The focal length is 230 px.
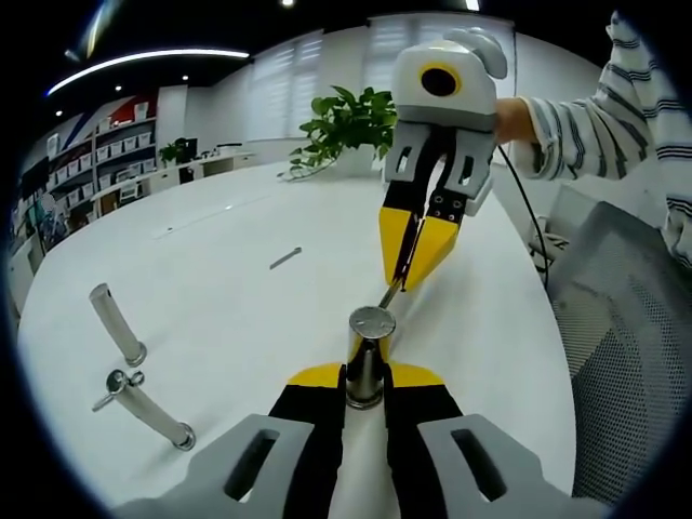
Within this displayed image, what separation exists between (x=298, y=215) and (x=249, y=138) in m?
4.03

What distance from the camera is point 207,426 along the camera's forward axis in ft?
0.28

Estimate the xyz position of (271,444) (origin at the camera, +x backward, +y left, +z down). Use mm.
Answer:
(-48, 26, 53)

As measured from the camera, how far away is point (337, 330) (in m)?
0.17

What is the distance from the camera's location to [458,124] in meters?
0.14

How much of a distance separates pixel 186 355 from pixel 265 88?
420.3 centimetres

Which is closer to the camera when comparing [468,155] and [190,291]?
[468,155]

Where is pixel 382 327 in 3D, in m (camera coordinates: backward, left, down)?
(-0.095, -0.009, 0.027)

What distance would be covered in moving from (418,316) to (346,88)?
9.922 ft

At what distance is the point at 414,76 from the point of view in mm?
109

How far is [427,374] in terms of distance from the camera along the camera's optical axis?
0.09 m

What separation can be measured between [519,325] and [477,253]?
161mm

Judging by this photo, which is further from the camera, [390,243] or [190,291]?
[190,291]

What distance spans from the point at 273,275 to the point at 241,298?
4.7 centimetres

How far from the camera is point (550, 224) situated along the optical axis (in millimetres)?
1515

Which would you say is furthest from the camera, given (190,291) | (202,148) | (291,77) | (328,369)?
(202,148)

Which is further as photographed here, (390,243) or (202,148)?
(202,148)

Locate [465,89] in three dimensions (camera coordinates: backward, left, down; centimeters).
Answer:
(-10.3, -6.6, -11.2)

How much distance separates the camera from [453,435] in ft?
0.17

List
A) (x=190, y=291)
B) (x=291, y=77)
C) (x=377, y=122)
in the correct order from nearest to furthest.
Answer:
(x=190, y=291)
(x=377, y=122)
(x=291, y=77)

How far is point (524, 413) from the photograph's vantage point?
0.10 meters

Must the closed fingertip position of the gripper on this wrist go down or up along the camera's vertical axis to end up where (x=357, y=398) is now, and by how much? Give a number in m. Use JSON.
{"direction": "down", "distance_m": 0.019}

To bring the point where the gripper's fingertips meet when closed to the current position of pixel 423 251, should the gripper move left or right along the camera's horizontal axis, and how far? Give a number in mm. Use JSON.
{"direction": "right", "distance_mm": 32}

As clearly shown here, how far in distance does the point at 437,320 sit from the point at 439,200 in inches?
4.18

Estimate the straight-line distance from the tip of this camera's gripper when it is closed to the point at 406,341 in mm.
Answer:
60

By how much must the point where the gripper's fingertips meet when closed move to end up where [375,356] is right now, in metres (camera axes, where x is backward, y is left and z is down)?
(0.020, -0.003, -0.018)

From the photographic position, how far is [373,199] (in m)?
0.53
